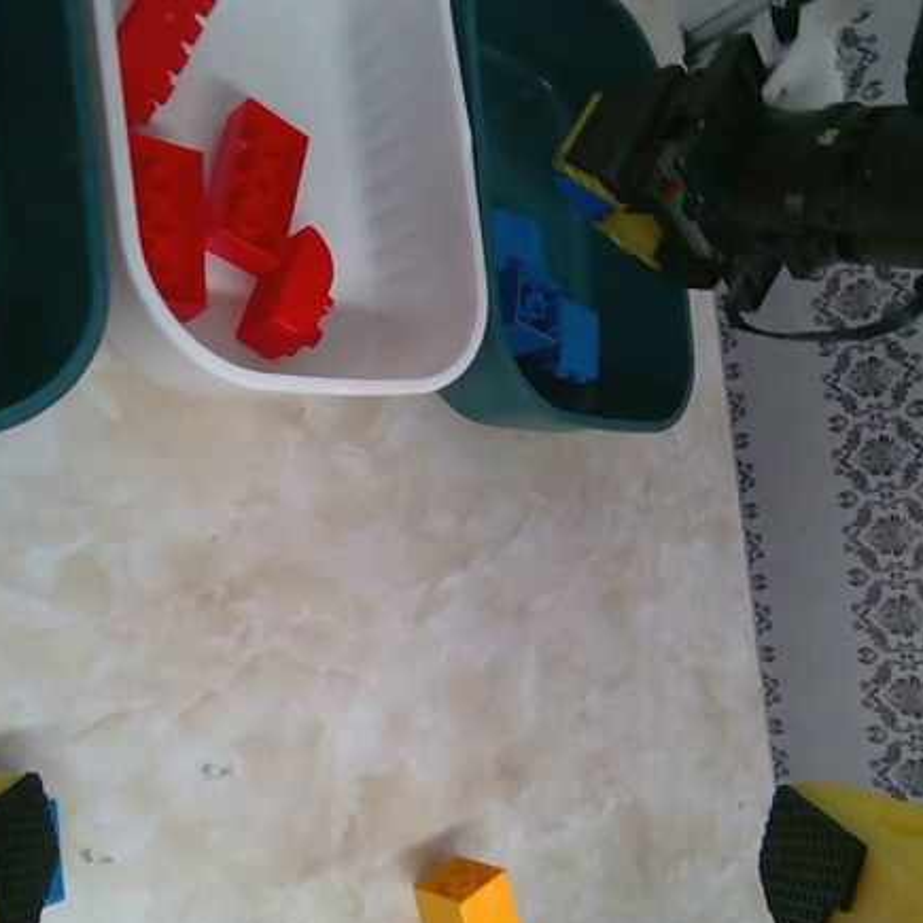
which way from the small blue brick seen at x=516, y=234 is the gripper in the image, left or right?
left

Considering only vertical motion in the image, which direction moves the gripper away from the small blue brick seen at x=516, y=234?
down

